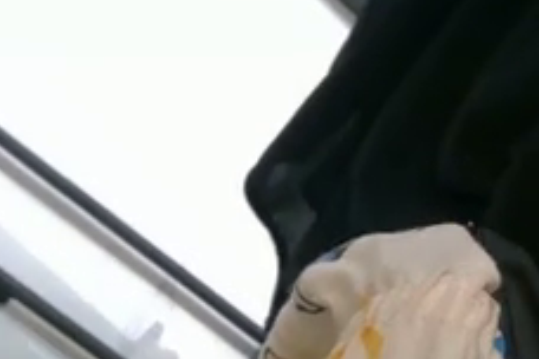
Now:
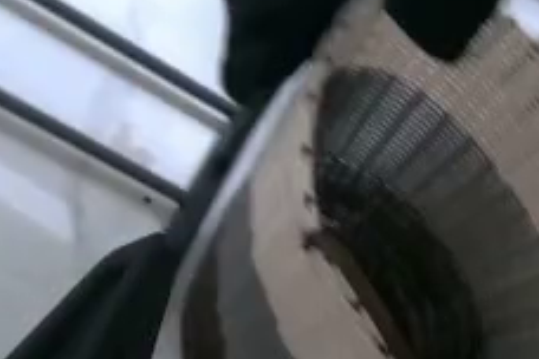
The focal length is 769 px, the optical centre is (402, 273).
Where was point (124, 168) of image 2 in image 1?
out of view
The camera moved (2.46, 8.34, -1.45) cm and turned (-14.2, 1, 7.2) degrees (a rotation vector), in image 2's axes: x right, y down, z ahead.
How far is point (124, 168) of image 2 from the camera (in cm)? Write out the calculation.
In image 1: out of view, so can't triangulate
Depth by eye ≈ 103.7 cm
